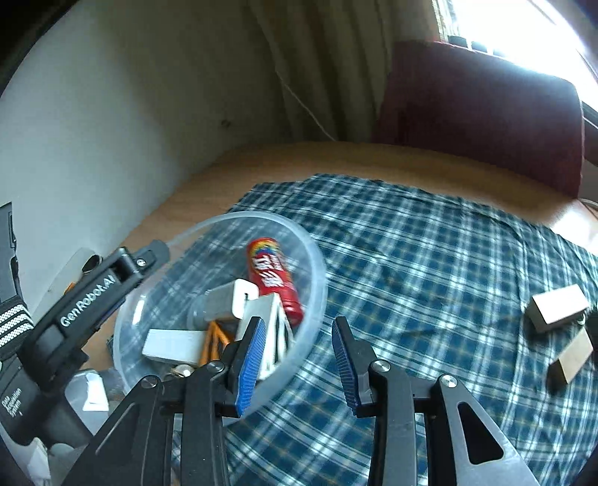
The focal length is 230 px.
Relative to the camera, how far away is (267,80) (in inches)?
21.30

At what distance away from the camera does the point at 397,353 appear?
141 millimetres

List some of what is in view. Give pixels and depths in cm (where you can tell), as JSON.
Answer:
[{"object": "clear bowl", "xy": [318, 261]}, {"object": "grey block", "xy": [267, 314]}, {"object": "checked cloth", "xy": [429, 261], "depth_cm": 18.6}]

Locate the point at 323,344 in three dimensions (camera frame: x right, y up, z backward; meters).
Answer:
(0.017, -0.061, -0.161)

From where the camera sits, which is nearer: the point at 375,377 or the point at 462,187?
the point at 375,377

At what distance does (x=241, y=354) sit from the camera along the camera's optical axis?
8.5cm

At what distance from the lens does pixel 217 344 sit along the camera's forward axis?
14.5 centimetres

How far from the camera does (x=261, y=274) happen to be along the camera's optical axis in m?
0.183

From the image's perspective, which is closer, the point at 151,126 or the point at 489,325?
the point at 489,325

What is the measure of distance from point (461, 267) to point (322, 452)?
0.187m

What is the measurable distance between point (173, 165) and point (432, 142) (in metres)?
0.605

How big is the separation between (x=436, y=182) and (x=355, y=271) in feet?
0.656

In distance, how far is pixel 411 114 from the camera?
15.04 inches

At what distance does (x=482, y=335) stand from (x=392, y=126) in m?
0.492

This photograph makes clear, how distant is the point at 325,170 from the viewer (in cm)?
35.3

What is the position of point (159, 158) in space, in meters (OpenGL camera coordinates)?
(-0.335, 0.247, -0.432)

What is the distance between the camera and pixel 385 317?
163mm
